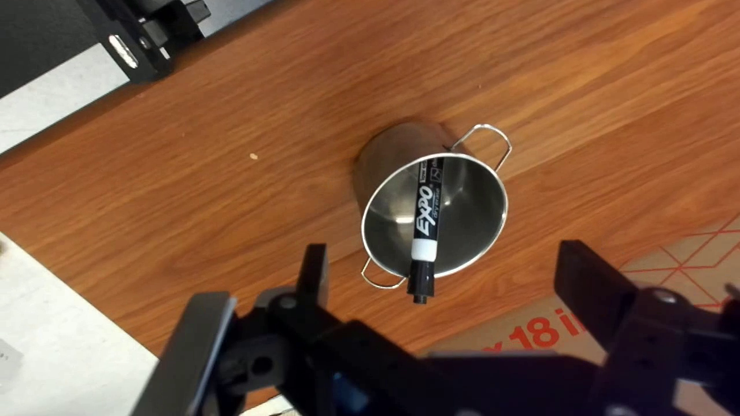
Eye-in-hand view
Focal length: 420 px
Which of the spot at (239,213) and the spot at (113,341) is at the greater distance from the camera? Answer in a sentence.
Out of the spot at (239,213) and the spot at (113,341), the one further from the camera is the spot at (113,341).
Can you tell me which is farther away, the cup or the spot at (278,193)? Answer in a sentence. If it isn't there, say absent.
Comparing how far the cup and the spot at (278,193) are from the camera, the farther is the spot at (278,193).
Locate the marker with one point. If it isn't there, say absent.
(426,203)
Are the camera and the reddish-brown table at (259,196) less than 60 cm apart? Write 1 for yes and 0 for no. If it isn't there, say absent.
1
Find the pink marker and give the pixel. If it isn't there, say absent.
absent
